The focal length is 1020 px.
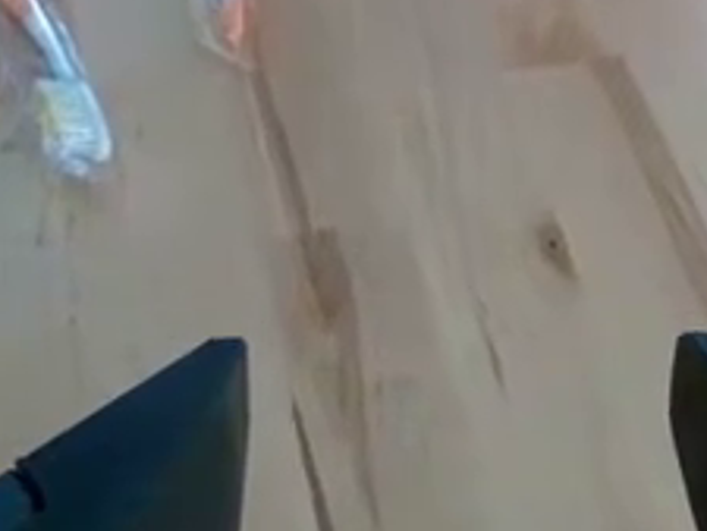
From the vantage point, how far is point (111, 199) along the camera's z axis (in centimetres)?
30.3

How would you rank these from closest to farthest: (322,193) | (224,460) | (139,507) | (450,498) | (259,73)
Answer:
(139,507) → (224,460) → (450,498) → (322,193) → (259,73)

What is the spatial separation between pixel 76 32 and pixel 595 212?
7.00 inches

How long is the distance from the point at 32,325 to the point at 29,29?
0.108 m

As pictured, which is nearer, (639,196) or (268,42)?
(639,196)

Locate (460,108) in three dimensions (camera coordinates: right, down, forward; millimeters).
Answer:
(34, -50, 324)

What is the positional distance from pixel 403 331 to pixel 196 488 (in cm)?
19.9

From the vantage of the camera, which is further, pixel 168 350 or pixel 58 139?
pixel 58 139

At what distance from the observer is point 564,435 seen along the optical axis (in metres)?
0.268

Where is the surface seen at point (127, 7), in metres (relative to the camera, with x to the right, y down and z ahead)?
(-0.076, -0.087, 0.344)

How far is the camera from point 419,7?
347 mm

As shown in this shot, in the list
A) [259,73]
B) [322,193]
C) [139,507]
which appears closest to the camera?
[139,507]

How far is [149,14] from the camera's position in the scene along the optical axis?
342 mm

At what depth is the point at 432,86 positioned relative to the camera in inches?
12.92

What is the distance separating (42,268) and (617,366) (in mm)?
162

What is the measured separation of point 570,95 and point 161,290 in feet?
0.472

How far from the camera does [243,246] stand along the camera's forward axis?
11.63 inches

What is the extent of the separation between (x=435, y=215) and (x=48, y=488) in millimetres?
236

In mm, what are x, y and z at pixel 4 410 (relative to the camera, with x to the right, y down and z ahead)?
(-90, 37, 268)

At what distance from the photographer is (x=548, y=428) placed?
0.268 meters

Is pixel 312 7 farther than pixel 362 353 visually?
Yes

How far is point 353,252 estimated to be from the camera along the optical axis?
29.5 centimetres

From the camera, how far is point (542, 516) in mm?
256
